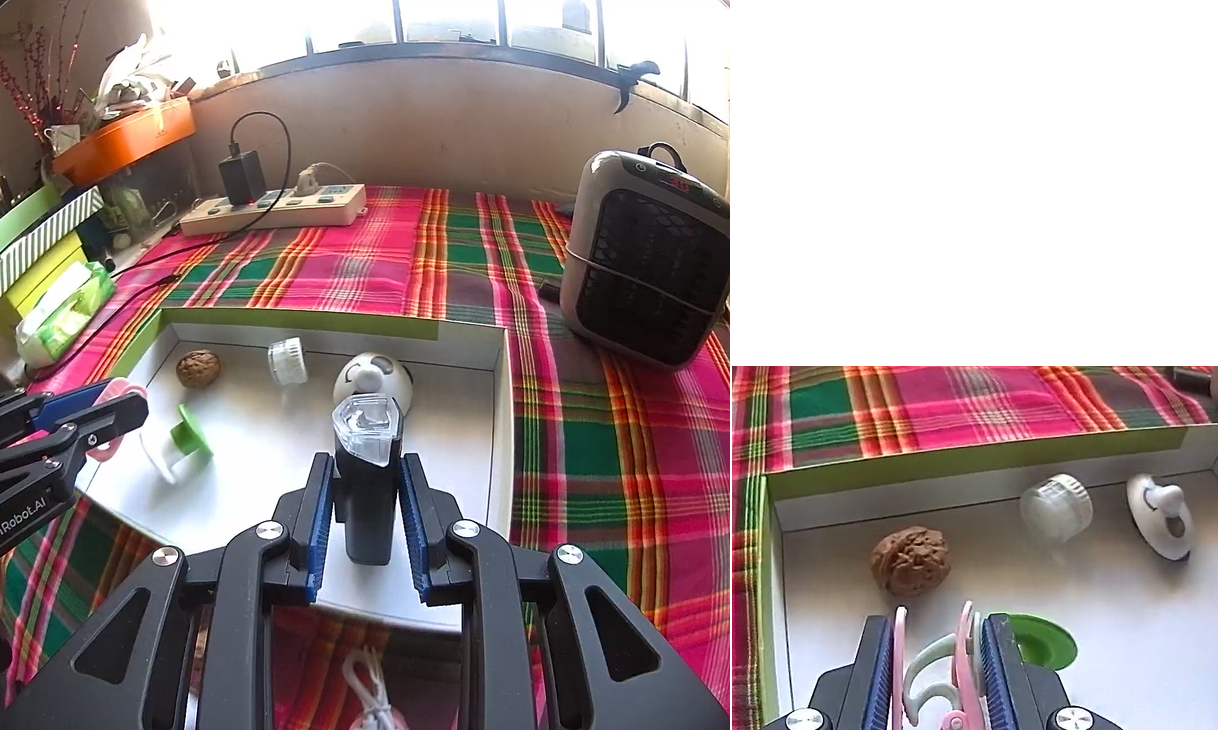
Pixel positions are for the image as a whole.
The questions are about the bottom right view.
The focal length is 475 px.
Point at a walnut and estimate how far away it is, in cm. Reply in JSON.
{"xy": [910, 561], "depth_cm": 16.5}
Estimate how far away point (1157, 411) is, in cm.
28.8
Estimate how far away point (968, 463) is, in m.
0.197
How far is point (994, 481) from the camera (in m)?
0.208
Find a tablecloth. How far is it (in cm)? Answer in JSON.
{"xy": [951, 386], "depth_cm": 28.6}
